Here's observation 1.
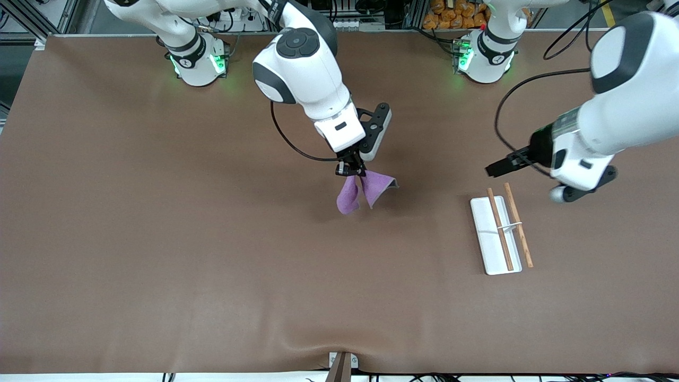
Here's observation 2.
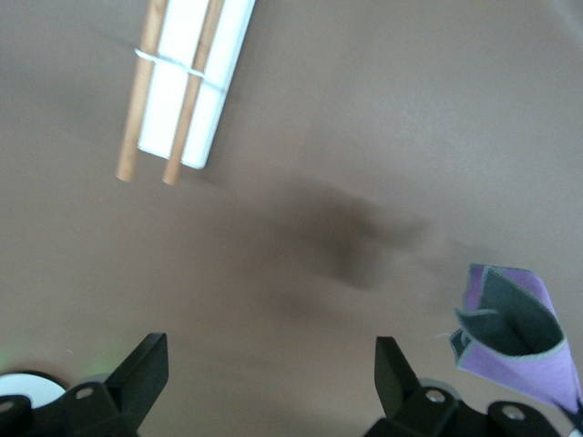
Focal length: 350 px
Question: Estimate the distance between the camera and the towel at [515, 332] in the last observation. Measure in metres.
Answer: 0.347 m

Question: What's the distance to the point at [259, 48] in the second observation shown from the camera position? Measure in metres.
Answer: 0.434 m

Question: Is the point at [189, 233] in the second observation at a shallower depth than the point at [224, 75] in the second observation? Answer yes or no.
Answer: No

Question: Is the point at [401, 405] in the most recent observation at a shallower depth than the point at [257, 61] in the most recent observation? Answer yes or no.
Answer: Yes

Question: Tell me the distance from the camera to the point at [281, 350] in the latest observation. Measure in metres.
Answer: 0.620 m

